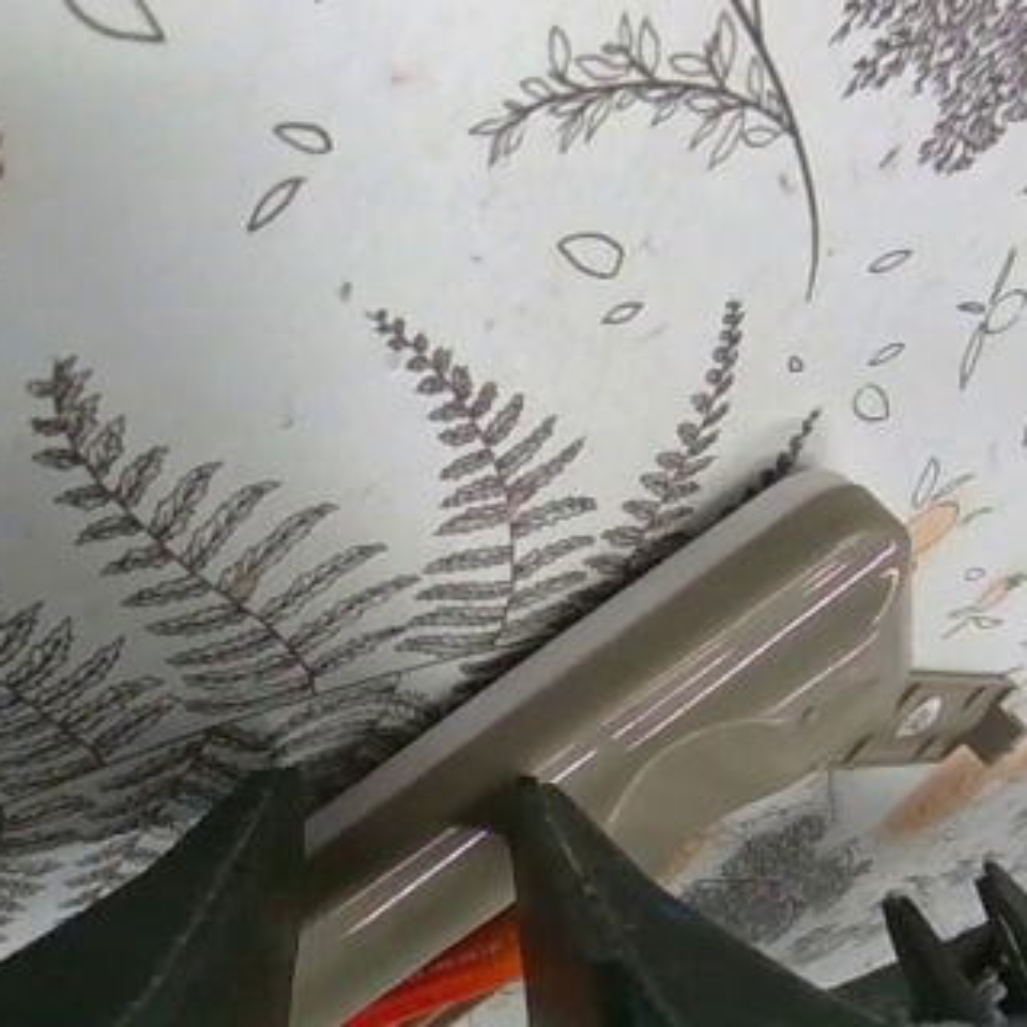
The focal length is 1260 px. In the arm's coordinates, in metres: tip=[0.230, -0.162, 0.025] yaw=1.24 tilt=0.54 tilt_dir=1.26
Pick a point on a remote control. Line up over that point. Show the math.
Remote control: pixel (701, 659)
Where the gripper would land: (406, 805)
Gap right in the picture: about 0.036 m
Gap up in the picture: about 0.011 m
Picture right, in the arm's axes = (cos(yaw), sin(yaw)) = (cos(1.24), sin(1.24)) = (0.325, 0.946)
Picture up, in the arm's axes = (-sin(yaw), cos(yaw)) = (-0.946, 0.325)
Move = gap right * picture right + gap up * picture up = 0.036 * (0.325, 0.946) + 0.011 * (-0.946, 0.325) = (0.001, 0.038) m
Target = tip + move = (0.230, -0.162) + (0.001, 0.038) = (0.231, -0.124) m
Distance to move = sqrt(0.001^2 + 0.038^2) = 0.038 m
Lined up before the move (within 0.02 m)? 0.038 >= 0.02, so no
